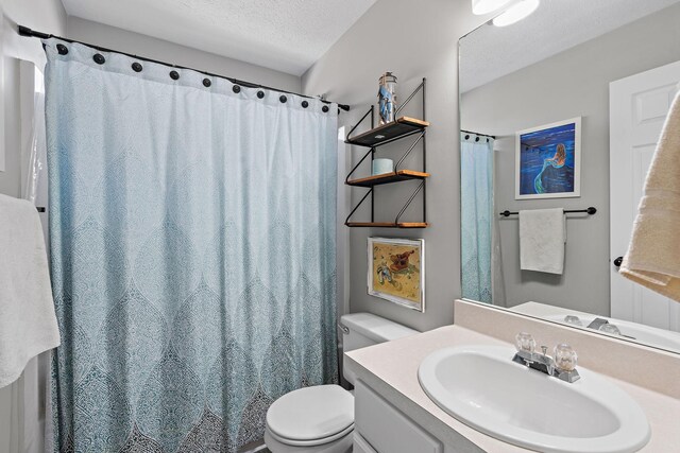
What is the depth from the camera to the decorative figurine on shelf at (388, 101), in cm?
140.0
